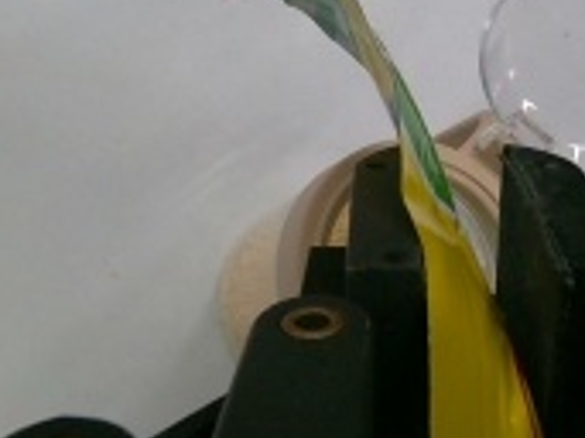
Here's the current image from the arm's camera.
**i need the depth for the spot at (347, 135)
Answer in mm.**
~318 mm

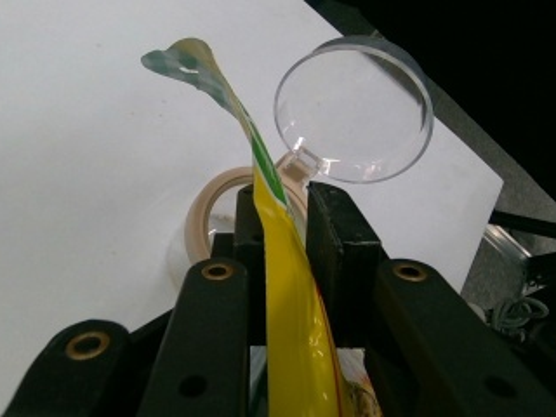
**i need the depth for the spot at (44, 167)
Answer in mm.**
~261 mm

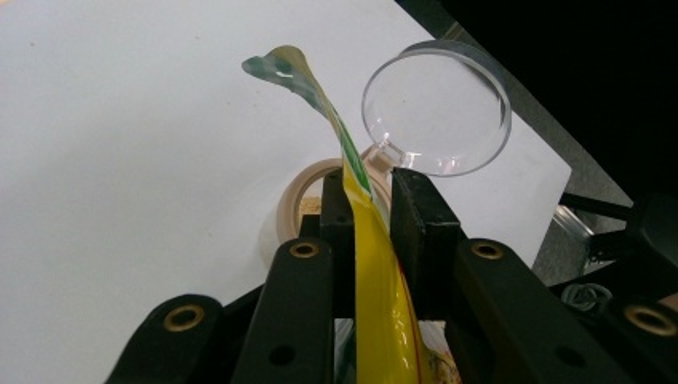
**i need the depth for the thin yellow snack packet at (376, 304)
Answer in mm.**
~76 mm

